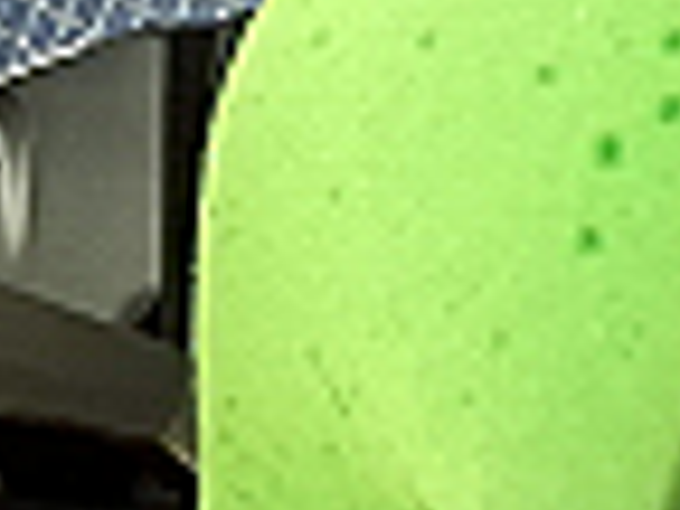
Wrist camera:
- Say which is nearer to the lens: the point at [80, 23] or the point at [89, 184].
- It's the point at [89, 184].
- Identify the one closer to the camera: the point at [146, 14] or the point at [184, 231].
- The nearer one is the point at [184, 231].
- From the camera, how far is the point at [23, 174]?
- 59.7 cm or so.
- What is the distance between the camera and the point at [174, 240]?
- It's roughly 53.8 cm from the lens.
- How far from the camera would you say the point at [146, 99] is?
- Looks like 55.3 cm.
